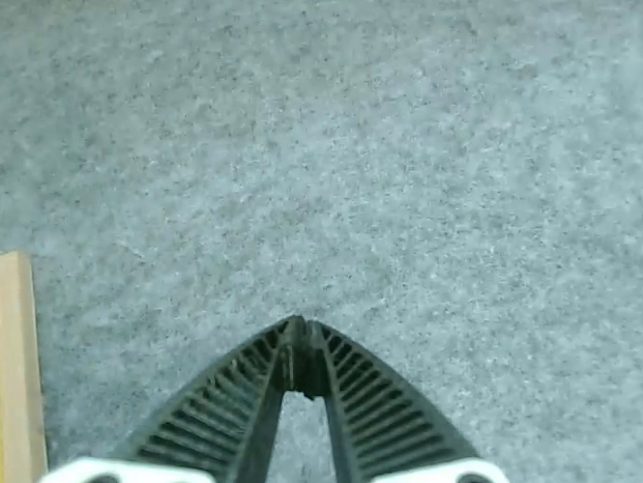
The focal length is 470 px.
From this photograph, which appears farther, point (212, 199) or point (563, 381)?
point (212, 199)

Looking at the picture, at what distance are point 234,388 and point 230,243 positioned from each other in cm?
10.8

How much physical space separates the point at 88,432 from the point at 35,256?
8.5 cm

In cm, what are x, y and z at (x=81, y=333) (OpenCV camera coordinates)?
(-9.5, 3.6, 18.9)

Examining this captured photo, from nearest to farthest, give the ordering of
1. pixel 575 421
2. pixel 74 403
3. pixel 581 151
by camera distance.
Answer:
pixel 575 421, pixel 74 403, pixel 581 151

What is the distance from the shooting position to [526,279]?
175 mm

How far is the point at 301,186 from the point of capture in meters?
0.208

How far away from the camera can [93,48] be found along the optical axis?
10.82 inches

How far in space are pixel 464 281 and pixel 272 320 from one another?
75 millimetres

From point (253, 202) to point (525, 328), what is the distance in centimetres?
12.1

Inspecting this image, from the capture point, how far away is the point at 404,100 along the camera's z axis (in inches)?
8.84

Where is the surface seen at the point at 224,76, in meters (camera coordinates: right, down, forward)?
(-0.051, -0.087, 0.249)

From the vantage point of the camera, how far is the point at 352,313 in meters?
0.178

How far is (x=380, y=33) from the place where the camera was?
24.9cm

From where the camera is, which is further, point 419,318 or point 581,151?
point 581,151

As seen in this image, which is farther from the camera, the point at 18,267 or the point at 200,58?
the point at 200,58

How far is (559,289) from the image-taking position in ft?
0.562

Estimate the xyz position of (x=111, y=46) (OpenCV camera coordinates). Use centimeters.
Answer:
(-12.1, -11.2, 27.4)

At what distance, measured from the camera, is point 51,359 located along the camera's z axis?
0.610ft

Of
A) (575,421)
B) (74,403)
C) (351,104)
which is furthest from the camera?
(351,104)

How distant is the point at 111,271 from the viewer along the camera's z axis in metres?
0.201

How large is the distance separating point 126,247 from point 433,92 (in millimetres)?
158

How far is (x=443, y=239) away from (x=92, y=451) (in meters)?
0.151
